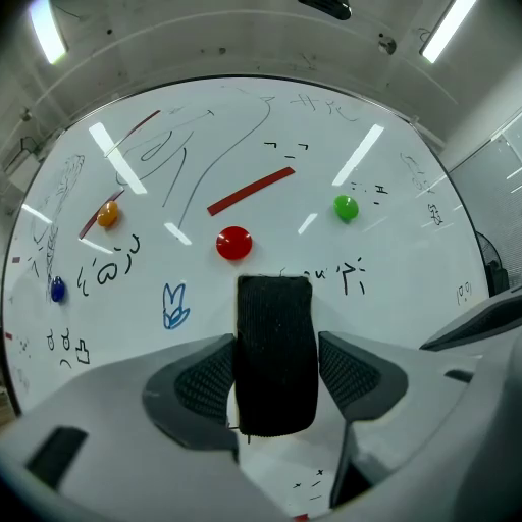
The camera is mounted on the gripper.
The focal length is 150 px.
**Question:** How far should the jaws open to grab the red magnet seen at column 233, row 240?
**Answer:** roughly 3cm

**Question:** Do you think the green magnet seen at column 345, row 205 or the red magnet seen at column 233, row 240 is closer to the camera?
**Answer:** the red magnet

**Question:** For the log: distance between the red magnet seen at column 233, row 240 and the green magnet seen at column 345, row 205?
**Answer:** roughly 12cm

